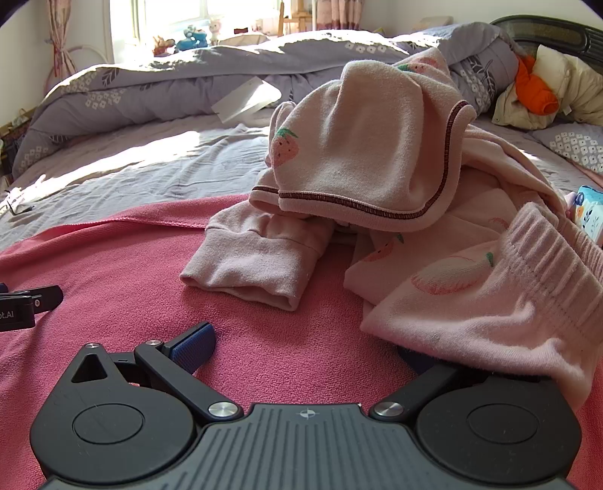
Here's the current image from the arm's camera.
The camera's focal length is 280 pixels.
Quick one: depth of the spot at pixel x=362, y=45?
567 millimetres

Quick one: depth of the spot at pixel x=218, y=241?
162 millimetres

Quick one: depth of the spot at pixel x=353, y=355?
117 millimetres

Quick one: depth of the spot at pixel x=240, y=125?
472 millimetres

Quick one: depth of the spot at pixel x=521, y=301?
73 millimetres

